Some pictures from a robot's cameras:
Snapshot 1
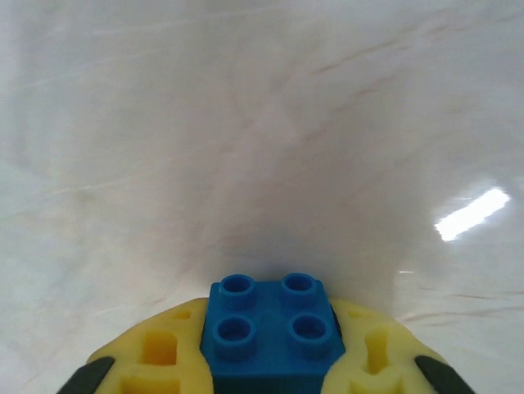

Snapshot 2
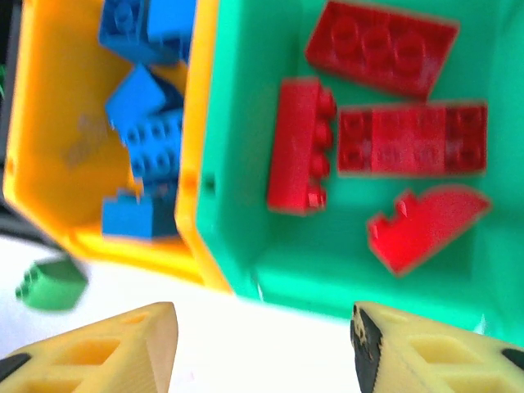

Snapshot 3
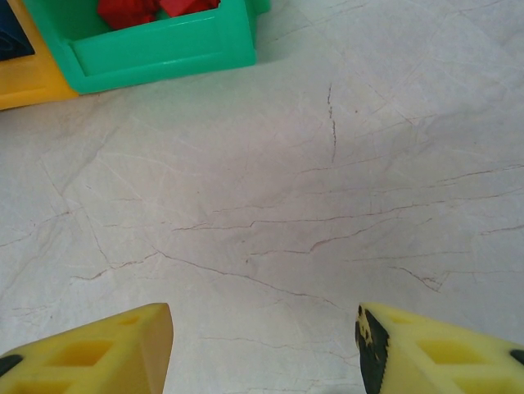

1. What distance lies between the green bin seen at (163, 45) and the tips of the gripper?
Approx. 0.152 m
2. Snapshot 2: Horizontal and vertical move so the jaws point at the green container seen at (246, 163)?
0.007 m to the left; 0.025 m up
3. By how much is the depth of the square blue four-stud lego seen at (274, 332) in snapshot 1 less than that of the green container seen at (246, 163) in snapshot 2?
0.063 m
